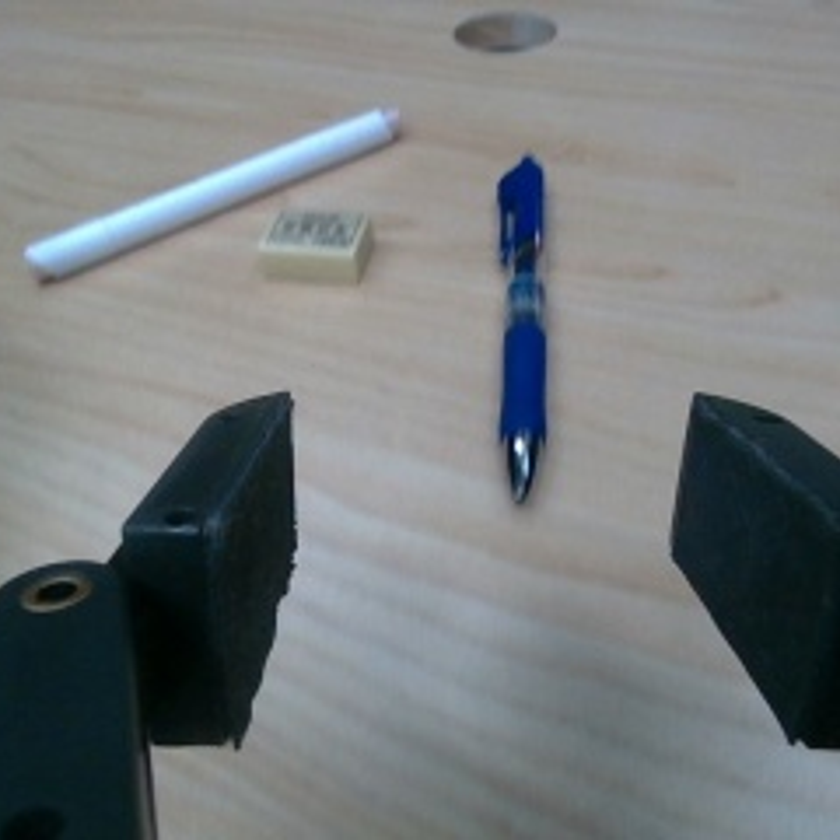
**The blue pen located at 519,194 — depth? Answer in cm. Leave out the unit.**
25.0

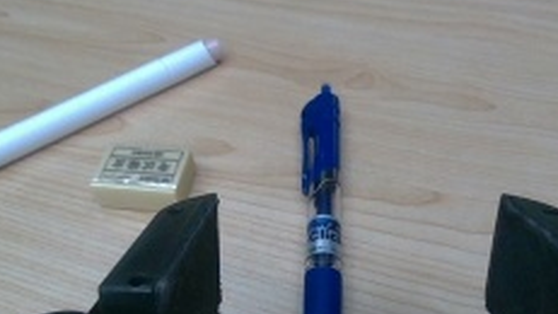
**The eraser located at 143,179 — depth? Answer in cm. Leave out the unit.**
18.5

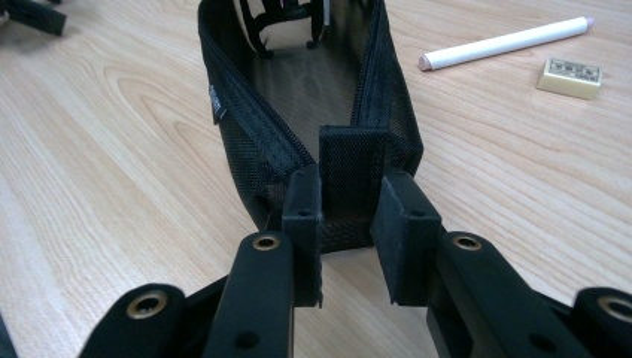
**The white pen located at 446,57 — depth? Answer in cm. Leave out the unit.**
23.7

